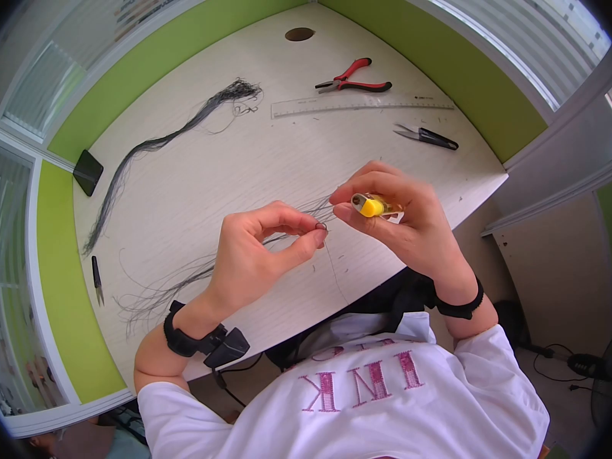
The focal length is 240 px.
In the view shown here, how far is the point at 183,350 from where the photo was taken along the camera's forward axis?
20.8 centimetres

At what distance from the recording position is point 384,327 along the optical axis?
0.367 m

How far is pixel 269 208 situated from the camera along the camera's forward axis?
0.632 feet

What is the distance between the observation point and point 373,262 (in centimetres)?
28.1

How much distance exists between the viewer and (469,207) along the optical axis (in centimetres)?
27.6

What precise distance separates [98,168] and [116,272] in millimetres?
256

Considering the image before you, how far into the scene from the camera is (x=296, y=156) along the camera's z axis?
1.031ft

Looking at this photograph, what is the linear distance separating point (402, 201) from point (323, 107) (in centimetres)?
22.8

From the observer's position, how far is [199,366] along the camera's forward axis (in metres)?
0.281

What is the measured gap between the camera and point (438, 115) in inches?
11.84

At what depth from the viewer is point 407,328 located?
0.378 m

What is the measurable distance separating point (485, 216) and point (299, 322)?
116.9cm

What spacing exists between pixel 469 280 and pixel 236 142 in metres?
0.353

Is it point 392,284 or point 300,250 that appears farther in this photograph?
point 392,284

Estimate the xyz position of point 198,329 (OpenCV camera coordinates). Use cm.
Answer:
(-10.6, 9.9, 20.1)

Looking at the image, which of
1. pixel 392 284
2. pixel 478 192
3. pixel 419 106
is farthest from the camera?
pixel 392 284

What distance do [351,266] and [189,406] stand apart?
0.265 metres

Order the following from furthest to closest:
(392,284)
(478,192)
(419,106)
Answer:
(392,284) → (419,106) → (478,192)

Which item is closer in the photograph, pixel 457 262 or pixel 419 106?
pixel 457 262

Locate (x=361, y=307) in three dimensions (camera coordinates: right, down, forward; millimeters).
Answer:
(112, 157, 450)

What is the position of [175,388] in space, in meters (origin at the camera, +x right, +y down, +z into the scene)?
(-0.158, 0.195, 0.204)

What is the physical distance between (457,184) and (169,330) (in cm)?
40.9
